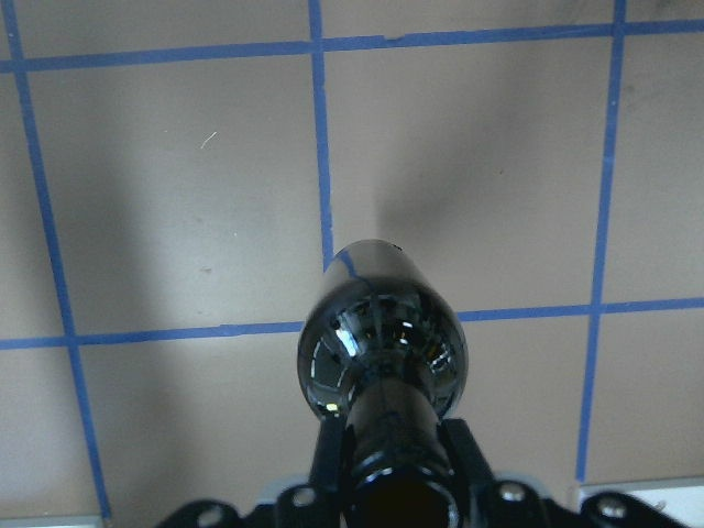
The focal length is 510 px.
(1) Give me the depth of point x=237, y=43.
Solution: Approx. 0.406 m.
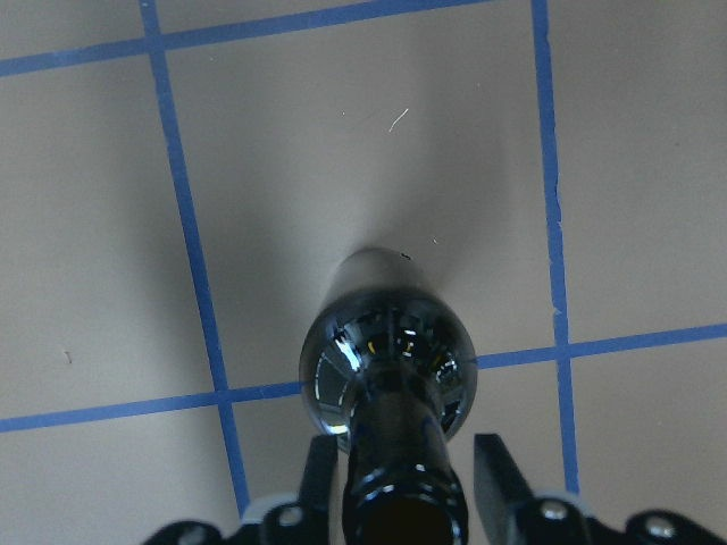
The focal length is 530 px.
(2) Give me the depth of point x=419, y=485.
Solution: Approx. 0.122 m.
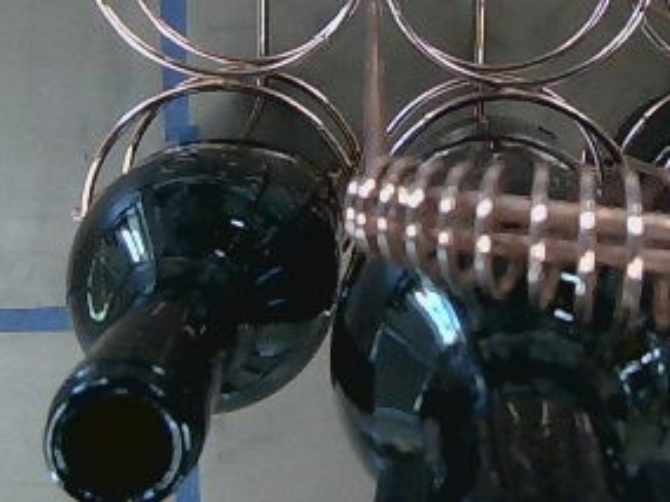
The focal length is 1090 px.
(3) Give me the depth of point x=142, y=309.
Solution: Approx. 0.232 m.
